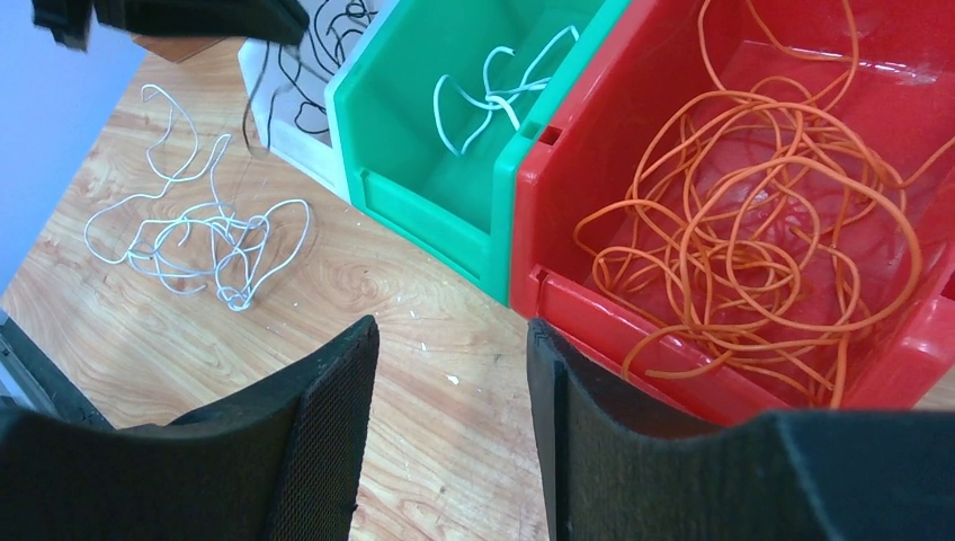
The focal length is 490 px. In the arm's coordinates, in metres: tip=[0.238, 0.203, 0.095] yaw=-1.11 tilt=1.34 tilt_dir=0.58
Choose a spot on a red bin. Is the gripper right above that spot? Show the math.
Red bin: at (644, 76)
Going straight down, the gripper lands at: (546, 384)
Gap right in the image ≈ 0.068 m
Gap up in the image ≈ 0.094 m
Image right, in the arm's axes = (cos(yaw), sin(yaw)) = (cos(-1.11), sin(-1.11)) = (0.445, -0.896)
Image up, in the arm's axes = (-sin(yaw), cos(yaw)) = (0.896, 0.445)
Move = gap right × image right + gap up × image up = 0.068 × (0.445, -0.896) + 0.094 × (0.896, 0.445) = (0.114, -0.019) m
Target = tip + move = (0.238, 0.203) + (0.114, -0.019) = (0.352, 0.184) m
Length of the move = √(0.114² + (-0.019)²) = 0.116 m
Lined up (within 0.02 m)? 0.116 ≥ 0.02, so no
